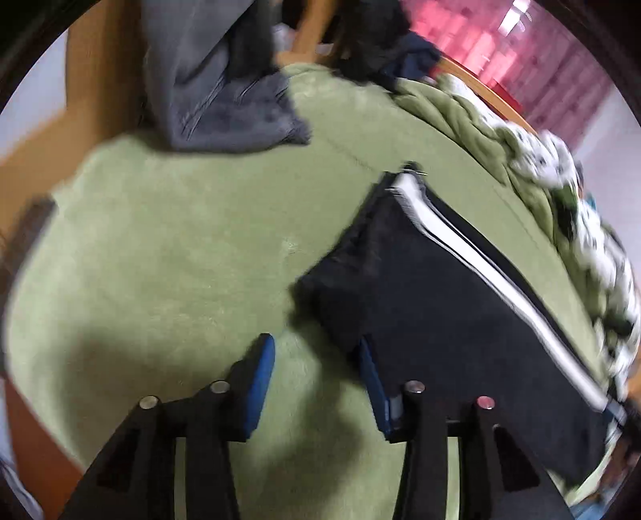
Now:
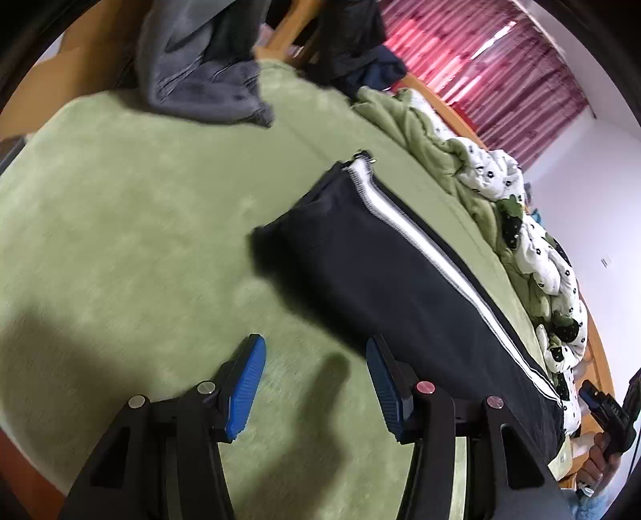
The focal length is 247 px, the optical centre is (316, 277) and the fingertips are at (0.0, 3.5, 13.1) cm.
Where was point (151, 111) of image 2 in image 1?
[178, 151]
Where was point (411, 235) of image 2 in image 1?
[465, 254]
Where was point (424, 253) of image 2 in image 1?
[478, 272]
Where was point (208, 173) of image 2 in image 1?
[247, 217]
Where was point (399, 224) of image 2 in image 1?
[452, 244]
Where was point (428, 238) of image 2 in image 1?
[482, 254]
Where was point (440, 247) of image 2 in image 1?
[494, 262]
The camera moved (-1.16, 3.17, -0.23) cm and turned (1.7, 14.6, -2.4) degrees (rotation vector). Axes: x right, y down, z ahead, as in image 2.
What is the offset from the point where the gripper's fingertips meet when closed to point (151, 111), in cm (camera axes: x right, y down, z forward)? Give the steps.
Same point in image 1: (178, 151)
Lens distortion: too large to triangulate
Depth by eye ≈ 13.8 cm
Right of the camera ≈ -14.0 cm
Down from the camera ≈ -14.1 cm
Offset = (right, down, depth) − fingertips = (-14.0, -14.1, 13.8) − (0.0, 3.5, 13.1) = (-14.0, -17.6, 0.7) cm
Would closing now pinch that exact spot? no
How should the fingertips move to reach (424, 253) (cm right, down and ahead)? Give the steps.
Same point in image 1: (478, 272)
Lens distortion: significant, but it mostly cancels in the depth
Without the rotation = (478, 272) rotated by (-1.7, -14.6, 2.4) degrees = (399, 284)
Shift in y = 284 − 253 = 31 px
Pixels from centre = 284 − 277 = 7 px
Depth = (focal length × move down − pixels from centre × move ahead) / shift = (247 × 3.17 − 7 × (-0.23)) / 31 = (782.99 − (-1.61)) / 31 = 784.6 / 31 = 25.3 cm
Right of the camera ≈ 11.9 cm
Down from the camera ≈ -2.7 cm
Offset = (right, down, depth) − fingertips = (11.9, -2.7, 25.3) − (0.0, 3.5, 13.1) = (11.9, -6.2, 12.2) cm
Would closing now pinch that exact spot? no
